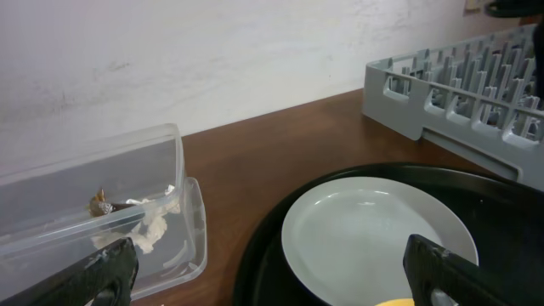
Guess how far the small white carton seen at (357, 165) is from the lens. I can't tell, because I don't see any small white carton.
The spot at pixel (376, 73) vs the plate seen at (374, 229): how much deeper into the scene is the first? 21.1 cm farther.
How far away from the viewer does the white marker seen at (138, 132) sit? I don't see a white marker.
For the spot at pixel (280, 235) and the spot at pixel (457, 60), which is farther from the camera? The spot at pixel (457, 60) is more distant.
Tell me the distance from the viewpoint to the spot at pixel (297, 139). Roughly 53.8 cm from the viewpoint.
